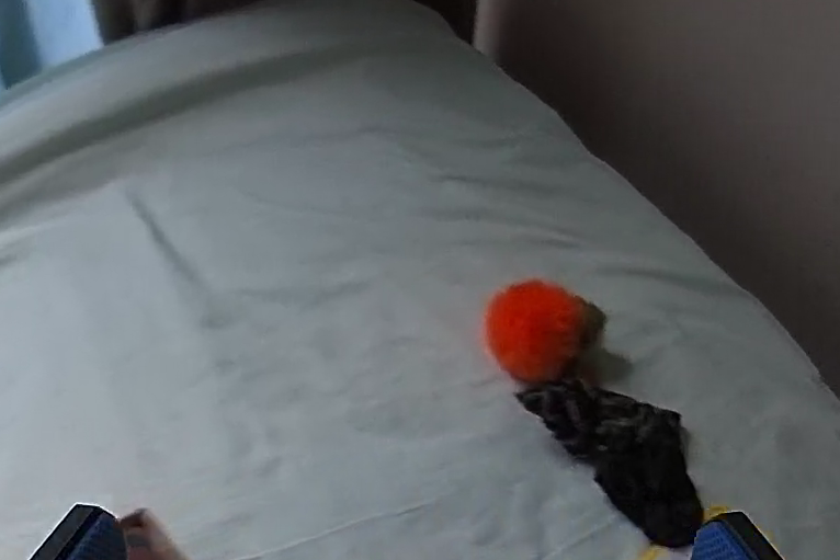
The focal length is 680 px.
Operator: Would the gripper, opening to 0.2 meters, be too small for the orange pompom?
Robot: No
Operator: Is the orange pompom located up or down from the dark crumpled cloth at <621, 453>, as seen in the picture?
Robot: Up
Operator: Does the dark crumpled cloth at <621, 453> need to be pushed right or left to be horizontally centred in the photo?
Robot: Left
